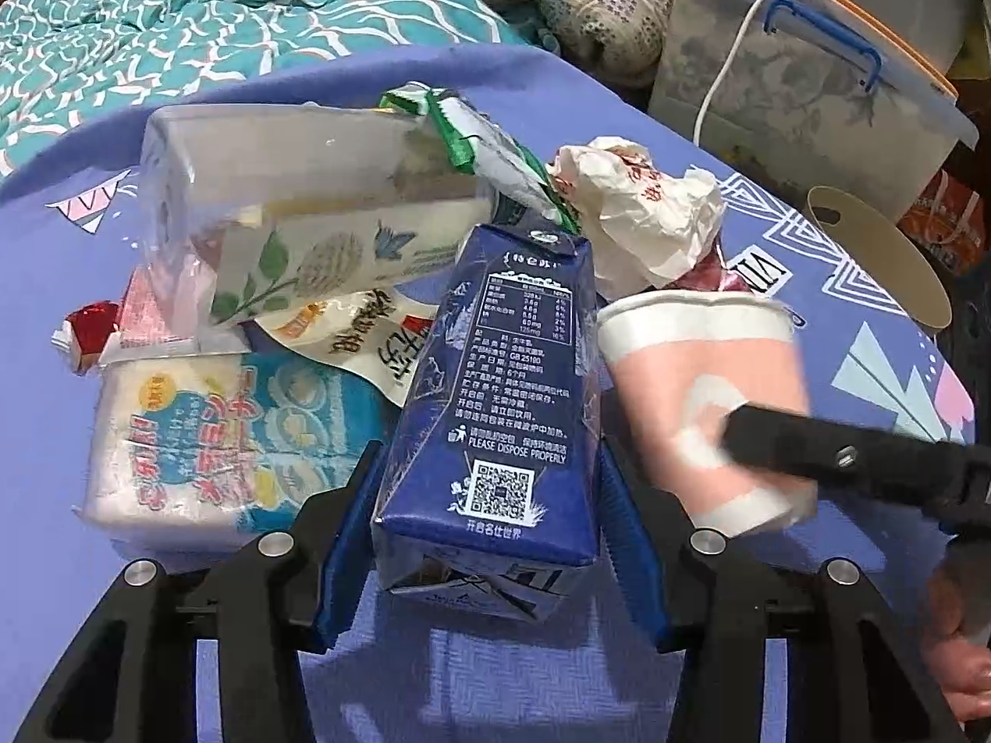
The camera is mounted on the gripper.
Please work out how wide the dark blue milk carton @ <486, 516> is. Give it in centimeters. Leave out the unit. 4.4
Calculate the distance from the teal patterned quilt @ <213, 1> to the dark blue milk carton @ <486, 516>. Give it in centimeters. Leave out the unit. 116.8
